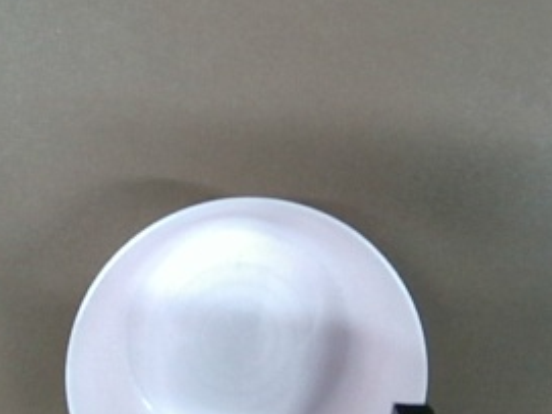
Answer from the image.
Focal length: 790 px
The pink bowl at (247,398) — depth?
approximately 305 millimetres
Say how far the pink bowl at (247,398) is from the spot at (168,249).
approximately 66 millimetres
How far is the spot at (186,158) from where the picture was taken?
approximately 294 millimetres
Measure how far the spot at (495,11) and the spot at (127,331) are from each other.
approximately 183 millimetres
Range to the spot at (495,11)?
approximately 302 millimetres
